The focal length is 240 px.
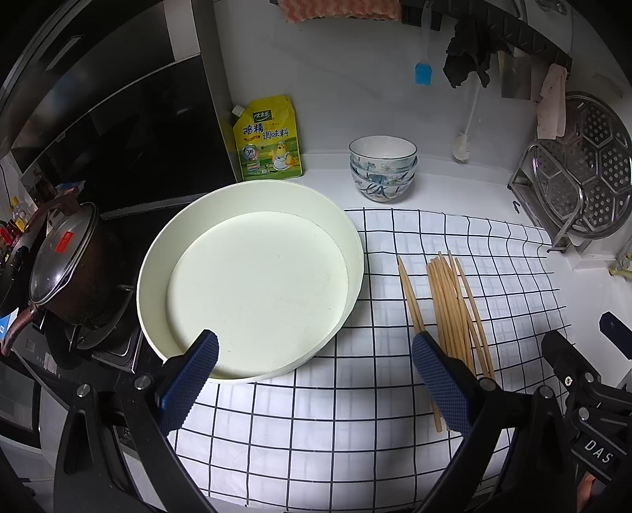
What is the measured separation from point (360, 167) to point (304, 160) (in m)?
0.159

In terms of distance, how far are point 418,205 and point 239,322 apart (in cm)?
37.1

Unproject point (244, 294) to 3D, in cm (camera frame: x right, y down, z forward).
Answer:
(-9.2, 3.9, 30.3)

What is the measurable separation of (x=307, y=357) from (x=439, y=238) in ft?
0.979

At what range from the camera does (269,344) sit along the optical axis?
264mm

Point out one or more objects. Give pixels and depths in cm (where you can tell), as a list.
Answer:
- chopsticks (450, 311): 29.1 cm
- lidded pot (67, 264)

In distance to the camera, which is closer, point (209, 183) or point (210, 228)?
point (210, 228)

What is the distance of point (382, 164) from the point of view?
336 millimetres

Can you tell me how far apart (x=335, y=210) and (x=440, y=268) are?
181 mm

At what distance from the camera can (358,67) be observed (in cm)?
31.8

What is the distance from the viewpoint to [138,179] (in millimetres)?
413

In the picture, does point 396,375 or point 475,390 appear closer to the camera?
point 475,390

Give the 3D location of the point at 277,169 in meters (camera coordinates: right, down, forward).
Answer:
(-0.078, -0.192, 0.459)

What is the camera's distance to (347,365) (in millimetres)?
268

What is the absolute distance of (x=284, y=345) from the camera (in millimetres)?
262

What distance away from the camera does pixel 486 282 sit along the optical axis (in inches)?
12.53

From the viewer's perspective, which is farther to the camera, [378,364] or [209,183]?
[209,183]

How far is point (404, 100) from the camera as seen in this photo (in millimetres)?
360
